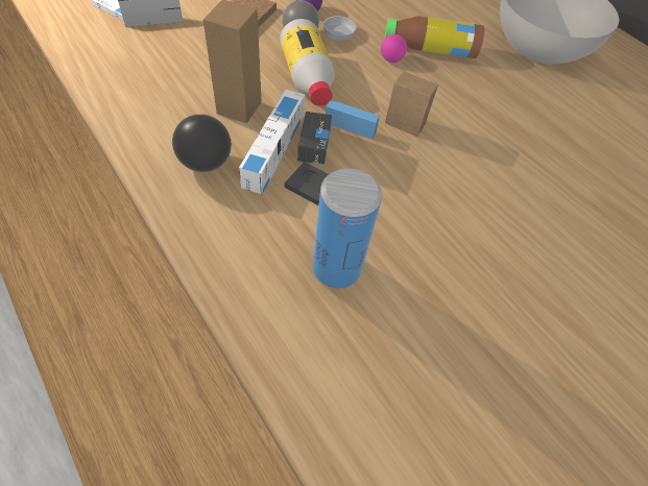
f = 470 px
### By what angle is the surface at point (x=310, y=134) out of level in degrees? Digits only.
0

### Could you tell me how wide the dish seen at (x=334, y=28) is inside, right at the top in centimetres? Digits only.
5.0

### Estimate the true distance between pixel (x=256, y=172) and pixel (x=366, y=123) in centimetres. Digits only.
17.1

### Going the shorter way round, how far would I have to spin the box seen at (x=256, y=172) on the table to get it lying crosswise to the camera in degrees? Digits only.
72

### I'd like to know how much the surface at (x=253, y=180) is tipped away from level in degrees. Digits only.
90

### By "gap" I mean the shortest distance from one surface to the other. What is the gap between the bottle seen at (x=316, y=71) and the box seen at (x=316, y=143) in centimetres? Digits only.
2.4

